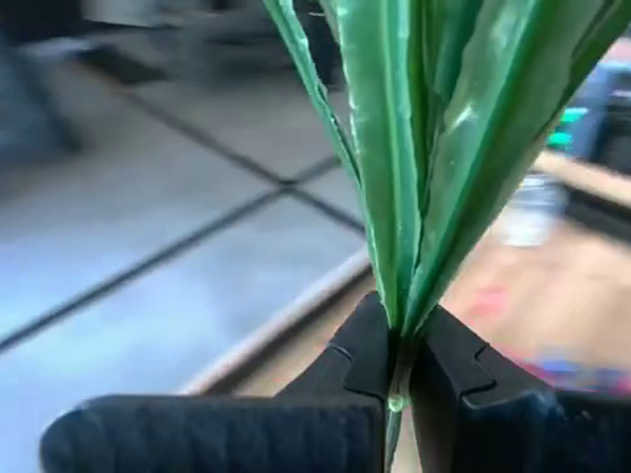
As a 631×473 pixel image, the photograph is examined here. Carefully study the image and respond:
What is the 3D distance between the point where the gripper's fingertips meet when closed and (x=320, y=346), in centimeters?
39.8

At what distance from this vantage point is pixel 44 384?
4.958 feet

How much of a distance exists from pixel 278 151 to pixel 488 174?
8.750ft

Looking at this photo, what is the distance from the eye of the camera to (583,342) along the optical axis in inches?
18.07

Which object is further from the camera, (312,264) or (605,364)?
(312,264)

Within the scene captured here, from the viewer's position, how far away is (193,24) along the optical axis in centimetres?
349.2

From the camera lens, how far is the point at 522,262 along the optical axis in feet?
1.86

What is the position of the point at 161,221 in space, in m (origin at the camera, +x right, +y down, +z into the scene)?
(-0.760, -0.075, 2.198)

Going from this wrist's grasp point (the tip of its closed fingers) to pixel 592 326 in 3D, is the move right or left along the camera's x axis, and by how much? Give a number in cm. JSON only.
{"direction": "right", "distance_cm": 30.8}

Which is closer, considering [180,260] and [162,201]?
[180,260]

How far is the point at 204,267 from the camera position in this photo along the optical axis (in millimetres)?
1907

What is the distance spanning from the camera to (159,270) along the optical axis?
191.5 cm

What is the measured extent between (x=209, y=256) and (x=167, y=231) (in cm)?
31.6

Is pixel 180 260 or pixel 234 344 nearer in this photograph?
pixel 234 344

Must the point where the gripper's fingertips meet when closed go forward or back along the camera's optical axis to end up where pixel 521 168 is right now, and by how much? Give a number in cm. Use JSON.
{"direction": "back", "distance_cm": 3.2}

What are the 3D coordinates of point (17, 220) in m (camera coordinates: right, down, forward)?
(-1.488, -0.082, 2.281)

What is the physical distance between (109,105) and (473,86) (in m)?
3.75

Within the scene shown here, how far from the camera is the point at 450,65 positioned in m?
0.08

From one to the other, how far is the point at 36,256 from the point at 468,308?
210.8cm

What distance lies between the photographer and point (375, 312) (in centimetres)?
8.8

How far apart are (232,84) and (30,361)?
265.7 centimetres

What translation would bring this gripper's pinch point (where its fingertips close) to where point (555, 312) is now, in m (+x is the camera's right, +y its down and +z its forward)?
(0.275, 0.073, 0.388)

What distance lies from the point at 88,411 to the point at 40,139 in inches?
122.66

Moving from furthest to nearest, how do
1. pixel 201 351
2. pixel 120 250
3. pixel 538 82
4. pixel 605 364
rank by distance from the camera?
pixel 120 250
pixel 201 351
pixel 605 364
pixel 538 82

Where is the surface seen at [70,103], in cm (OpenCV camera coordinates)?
(-184.3, -101.0, 340.4)

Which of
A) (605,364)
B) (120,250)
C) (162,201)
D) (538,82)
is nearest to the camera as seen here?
(538,82)

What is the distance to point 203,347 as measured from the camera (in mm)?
1561
